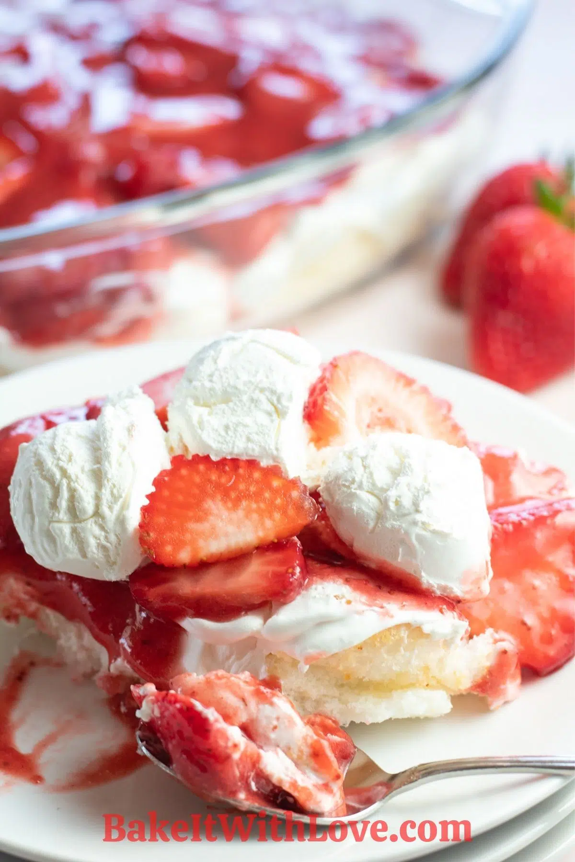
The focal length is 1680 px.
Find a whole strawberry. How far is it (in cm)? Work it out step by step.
Position in the image: (492, 205)
Opposite edges: (441, 284), (542, 160)
Size in the image = sqrt((542 - 441)^2 + (284 - 160)^2) = 160 px
Real size: about 4.2 cm
Distance = focal length * real size / size in the image = 1680 * 4.2 / 160 = 44.1 cm
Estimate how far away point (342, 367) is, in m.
0.285
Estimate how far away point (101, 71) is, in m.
0.470
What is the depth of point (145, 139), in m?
0.436
